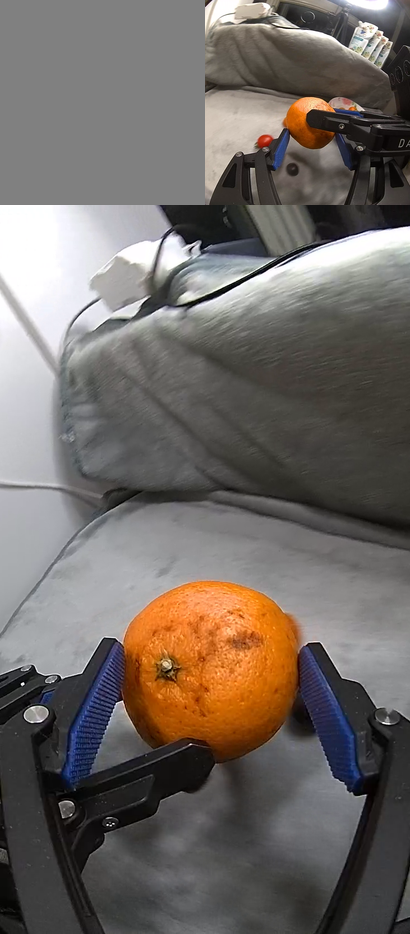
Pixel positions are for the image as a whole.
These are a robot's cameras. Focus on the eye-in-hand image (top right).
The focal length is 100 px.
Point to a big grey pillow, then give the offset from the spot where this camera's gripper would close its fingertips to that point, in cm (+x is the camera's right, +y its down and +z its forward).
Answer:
[283,60], offset (-6.7, -14.2, 8.8)

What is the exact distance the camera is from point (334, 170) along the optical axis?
0.16 metres

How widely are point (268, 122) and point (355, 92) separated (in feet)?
1.02

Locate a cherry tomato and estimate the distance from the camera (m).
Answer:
(265, 140), 0.150 m

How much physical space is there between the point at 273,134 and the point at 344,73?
0.25 m

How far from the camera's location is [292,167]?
13.4 centimetres

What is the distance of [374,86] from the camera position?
0.33 m

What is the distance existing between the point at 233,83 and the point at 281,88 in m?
0.16

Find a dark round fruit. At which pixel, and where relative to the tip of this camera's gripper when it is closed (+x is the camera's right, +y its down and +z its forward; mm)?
(292,169), offset (-33, 71, 3)

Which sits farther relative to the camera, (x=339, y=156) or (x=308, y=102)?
(x=339, y=156)

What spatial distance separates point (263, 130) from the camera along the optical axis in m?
0.19

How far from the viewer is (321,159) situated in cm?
17.5

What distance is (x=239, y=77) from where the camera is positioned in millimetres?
226

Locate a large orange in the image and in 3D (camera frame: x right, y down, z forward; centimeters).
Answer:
(301, 128), at (-0.7, 2.9, 10.6)

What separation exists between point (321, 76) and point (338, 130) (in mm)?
206

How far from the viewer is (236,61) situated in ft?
0.64

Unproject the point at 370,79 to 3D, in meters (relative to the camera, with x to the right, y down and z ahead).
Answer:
(0.237, -0.089, 0.302)

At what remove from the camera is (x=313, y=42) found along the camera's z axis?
0.20 m

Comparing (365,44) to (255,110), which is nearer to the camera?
(255,110)

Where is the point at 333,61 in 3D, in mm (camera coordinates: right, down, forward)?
(66, -109, 233)

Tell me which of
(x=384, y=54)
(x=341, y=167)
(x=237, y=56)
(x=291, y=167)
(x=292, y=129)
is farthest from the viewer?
(x=384, y=54)

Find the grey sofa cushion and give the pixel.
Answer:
(228, 123)
